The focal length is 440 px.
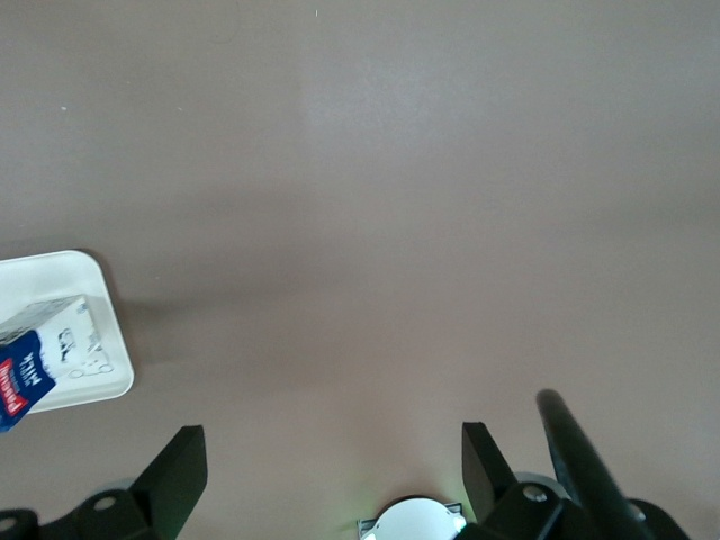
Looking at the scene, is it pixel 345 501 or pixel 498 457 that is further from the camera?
pixel 345 501

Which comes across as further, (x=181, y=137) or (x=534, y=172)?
(x=534, y=172)

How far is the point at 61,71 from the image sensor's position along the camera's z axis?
0.510 m

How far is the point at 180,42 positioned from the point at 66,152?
0.644 feet

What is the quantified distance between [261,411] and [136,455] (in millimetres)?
204

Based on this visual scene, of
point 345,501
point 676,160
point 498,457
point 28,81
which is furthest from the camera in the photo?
point 345,501

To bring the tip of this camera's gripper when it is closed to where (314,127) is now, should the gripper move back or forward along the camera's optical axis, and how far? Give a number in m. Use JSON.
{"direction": "forward", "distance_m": 0.400}

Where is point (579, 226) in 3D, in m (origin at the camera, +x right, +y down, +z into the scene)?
(0.326, -0.068, 0.651)

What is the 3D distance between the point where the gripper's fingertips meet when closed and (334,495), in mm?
656

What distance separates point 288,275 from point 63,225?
0.295 m

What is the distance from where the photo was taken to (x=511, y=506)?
0.331ft

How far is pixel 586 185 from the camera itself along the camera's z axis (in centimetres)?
63.3

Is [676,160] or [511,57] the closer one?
[511,57]

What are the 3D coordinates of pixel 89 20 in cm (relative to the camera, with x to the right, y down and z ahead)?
(-31.6, -29.1, 49.9)

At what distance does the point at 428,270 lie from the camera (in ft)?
2.100

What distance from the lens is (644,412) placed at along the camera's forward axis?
769 millimetres

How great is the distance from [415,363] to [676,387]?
483mm

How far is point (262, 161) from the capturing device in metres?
0.568

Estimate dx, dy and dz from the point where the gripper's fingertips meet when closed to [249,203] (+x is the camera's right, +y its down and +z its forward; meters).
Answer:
(-0.141, -0.151, 0.417)

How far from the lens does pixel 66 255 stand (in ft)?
1.847

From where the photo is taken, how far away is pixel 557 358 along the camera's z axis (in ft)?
2.339

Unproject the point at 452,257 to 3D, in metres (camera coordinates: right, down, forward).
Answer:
(0.132, -0.022, 0.639)

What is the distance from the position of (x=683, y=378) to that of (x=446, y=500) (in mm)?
470

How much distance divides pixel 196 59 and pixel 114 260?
11.08 inches

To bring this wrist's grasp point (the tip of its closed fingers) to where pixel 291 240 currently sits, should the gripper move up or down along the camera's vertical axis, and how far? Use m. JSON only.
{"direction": "up", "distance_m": 0.103}

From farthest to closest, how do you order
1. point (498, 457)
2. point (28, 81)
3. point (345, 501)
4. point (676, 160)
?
1. point (345, 501)
2. point (676, 160)
3. point (28, 81)
4. point (498, 457)

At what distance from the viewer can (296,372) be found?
66.0 centimetres
